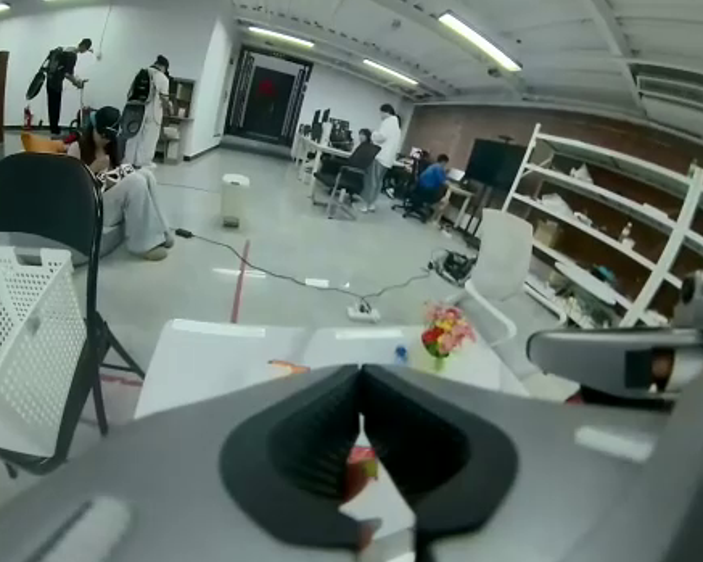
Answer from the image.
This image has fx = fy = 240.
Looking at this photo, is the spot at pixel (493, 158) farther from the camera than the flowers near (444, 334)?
Yep.
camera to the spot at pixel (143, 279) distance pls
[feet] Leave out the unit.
3.6
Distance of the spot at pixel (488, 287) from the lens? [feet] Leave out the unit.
3.3
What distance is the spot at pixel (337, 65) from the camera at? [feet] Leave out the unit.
12.6
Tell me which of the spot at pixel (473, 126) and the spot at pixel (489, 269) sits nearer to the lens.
spot at pixel (489, 269)
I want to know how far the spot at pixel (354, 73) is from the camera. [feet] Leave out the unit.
13.0
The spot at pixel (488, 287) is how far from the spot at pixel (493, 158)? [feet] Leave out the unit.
10.6
